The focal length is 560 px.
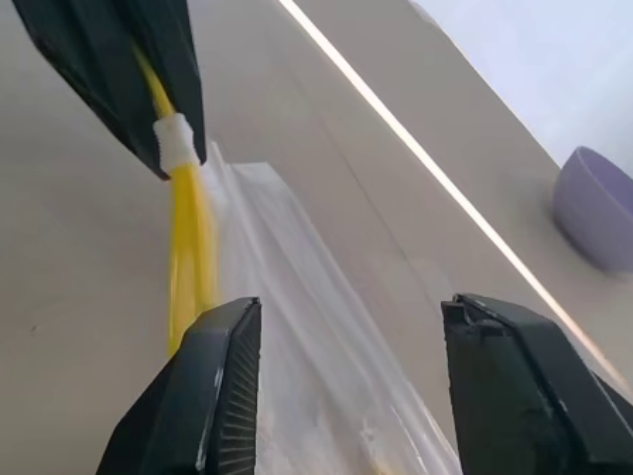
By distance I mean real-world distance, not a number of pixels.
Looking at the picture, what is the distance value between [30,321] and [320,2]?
47.5 centimetres

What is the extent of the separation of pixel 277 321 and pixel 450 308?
0.128 m

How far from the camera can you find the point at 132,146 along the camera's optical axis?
12.4 centimetres

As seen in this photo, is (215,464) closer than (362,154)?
Yes

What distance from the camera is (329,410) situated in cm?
19.7

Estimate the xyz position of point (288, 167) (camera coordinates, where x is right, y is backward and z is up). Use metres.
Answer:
(-0.015, -0.299, 0.037)

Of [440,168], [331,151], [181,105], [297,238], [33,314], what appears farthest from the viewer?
[440,168]

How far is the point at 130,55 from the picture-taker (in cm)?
12.1

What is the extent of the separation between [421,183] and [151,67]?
28.9 cm

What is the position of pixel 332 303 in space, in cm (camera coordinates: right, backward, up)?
(0.7, -23.8, -2.9)

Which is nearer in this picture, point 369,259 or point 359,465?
point 359,465

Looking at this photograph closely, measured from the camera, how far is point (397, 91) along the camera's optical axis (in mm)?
497

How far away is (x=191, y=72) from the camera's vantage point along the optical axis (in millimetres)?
127

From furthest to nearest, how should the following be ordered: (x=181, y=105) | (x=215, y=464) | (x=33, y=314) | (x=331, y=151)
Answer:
1. (x=331, y=151)
2. (x=33, y=314)
3. (x=181, y=105)
4. (x=215, y=464)

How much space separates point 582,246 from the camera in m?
0.469

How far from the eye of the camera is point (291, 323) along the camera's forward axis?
0.712ft

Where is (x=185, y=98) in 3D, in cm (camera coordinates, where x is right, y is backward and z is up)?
(-2.9, -12.5, 3.1)

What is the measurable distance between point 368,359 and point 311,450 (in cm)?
5.4

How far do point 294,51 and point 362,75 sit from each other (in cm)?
7.3

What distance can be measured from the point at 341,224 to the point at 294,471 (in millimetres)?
143

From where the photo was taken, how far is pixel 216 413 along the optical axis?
64 mm

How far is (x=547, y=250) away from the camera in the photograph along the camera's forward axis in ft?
1.440
